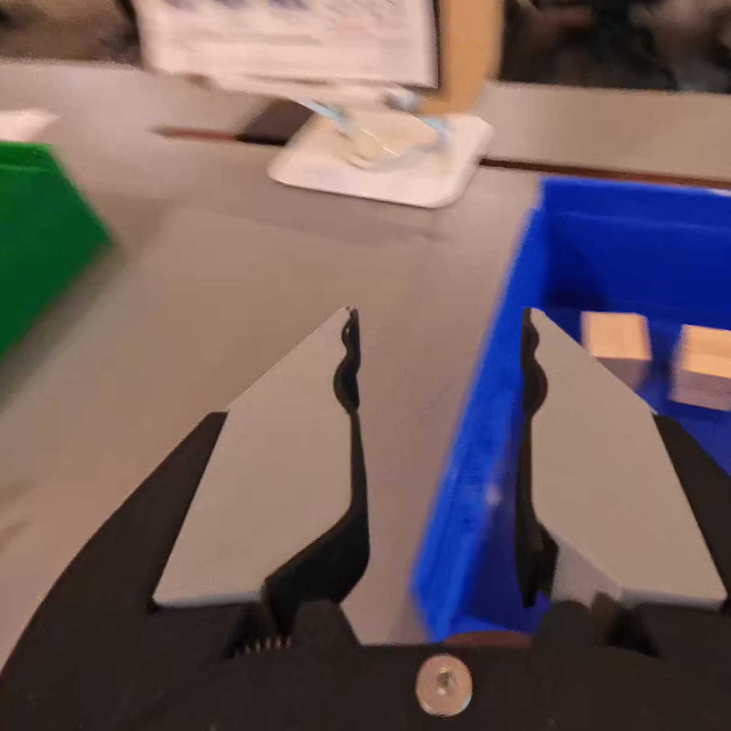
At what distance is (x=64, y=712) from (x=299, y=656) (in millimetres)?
25

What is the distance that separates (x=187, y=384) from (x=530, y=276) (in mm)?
293

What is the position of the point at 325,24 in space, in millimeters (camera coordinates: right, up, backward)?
(-25, 267, -380)

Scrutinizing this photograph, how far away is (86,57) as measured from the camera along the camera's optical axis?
3167 millimetres

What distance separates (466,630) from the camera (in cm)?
25.5

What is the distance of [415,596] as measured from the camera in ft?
0.654

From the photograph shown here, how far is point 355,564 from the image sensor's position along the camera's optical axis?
78 millimetres

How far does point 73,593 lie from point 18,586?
0.367m

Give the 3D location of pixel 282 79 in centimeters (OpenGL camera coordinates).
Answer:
(-6.5, 24.6, -42.5)

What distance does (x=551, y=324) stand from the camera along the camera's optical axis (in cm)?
11.6

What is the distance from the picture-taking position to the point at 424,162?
526 mm

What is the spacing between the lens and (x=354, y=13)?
36.2cm

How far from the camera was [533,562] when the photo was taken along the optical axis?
71 millimetres

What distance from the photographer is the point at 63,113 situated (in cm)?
80.7

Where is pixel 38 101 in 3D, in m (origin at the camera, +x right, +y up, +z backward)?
(-0.499, 0.418, -0.848)
